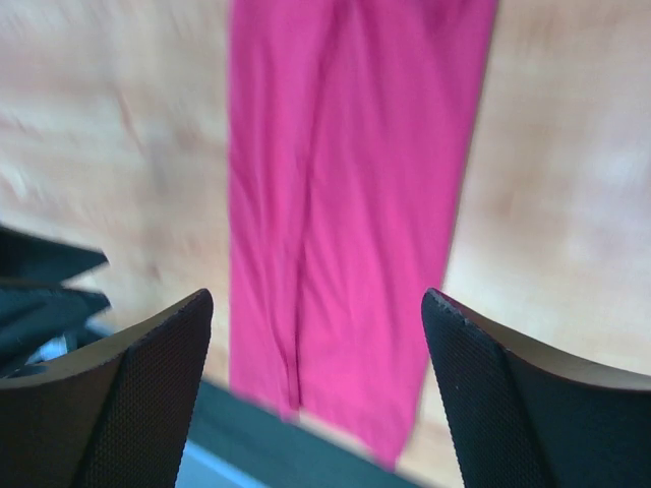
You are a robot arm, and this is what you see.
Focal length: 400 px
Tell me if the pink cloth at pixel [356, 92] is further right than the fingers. yes
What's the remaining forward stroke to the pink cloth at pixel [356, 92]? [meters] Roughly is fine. about 0.18 m
